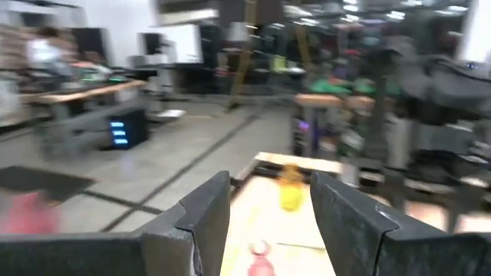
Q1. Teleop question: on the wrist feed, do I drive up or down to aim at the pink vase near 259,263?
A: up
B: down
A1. B

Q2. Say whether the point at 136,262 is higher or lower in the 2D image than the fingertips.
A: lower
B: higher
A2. A

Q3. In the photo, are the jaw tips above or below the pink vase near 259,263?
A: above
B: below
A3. A

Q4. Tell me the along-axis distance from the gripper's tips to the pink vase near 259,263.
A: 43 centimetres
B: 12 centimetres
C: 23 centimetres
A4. C

